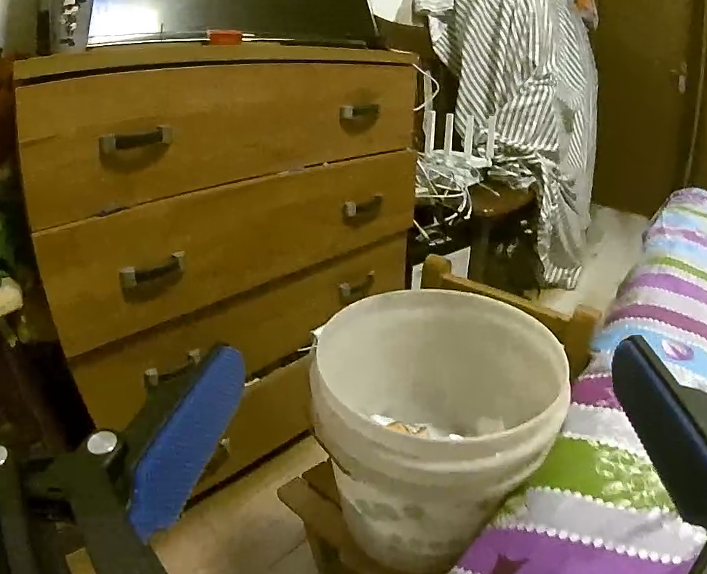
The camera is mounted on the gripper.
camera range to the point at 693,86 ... 179.5 cm.
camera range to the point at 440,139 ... 142.3 cm.
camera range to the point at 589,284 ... 156.4 cm.
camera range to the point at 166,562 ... 65.4 cm.
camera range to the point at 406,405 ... 55.4 cm.
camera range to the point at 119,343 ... 59.2 cm.
